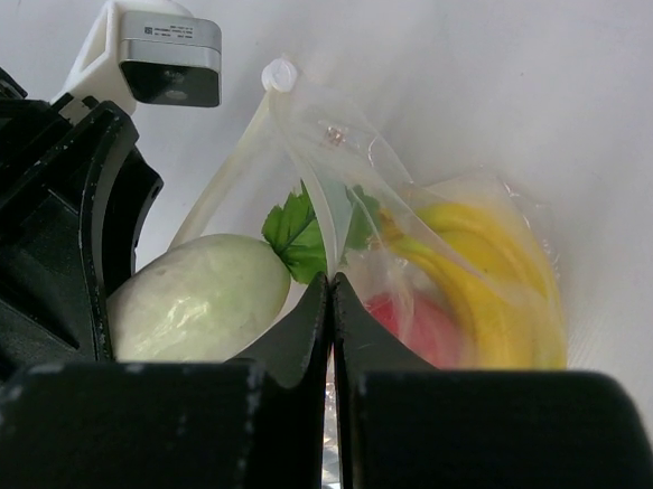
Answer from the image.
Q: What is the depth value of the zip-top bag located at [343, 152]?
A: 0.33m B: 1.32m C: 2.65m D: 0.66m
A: A: 0.33m
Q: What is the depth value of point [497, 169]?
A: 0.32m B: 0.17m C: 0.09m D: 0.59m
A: A: 0.32m
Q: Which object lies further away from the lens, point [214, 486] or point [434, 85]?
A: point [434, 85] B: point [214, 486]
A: A: point [434, 85]
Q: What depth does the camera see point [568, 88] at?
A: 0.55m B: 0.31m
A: B: 0.31m
